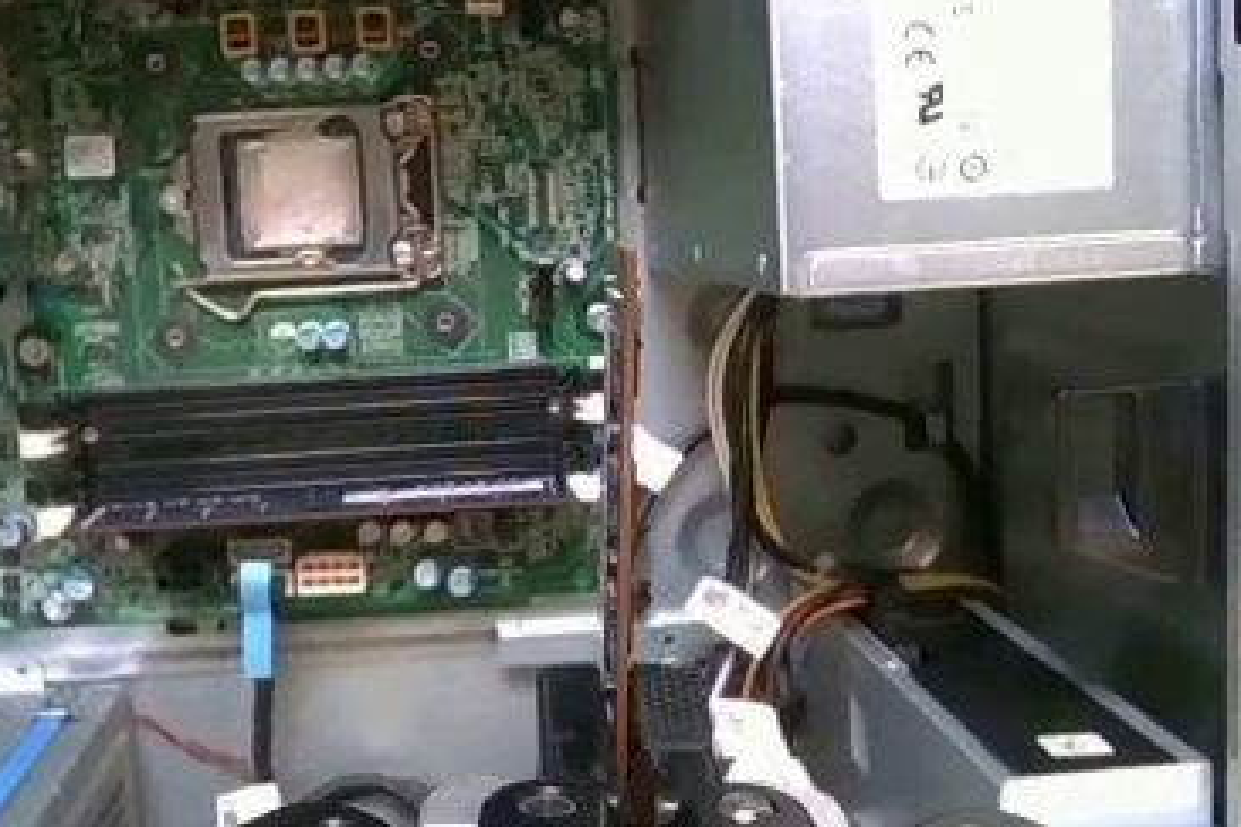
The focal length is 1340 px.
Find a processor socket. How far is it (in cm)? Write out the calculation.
Location: (300, 194)
Endpoints: (188, 200), (436, 192)
Size in pixels = √((436 − 188)² + (200 − 192)²) = 248 px
True size ≈ 6.7 cm
Depth = focal length × true size ÷ size in pixels = 1340 × 6.7 ÷ 248 = 36.2 cm
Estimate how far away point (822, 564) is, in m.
0.376
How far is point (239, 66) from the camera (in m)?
0.367
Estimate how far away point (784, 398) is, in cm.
39.2
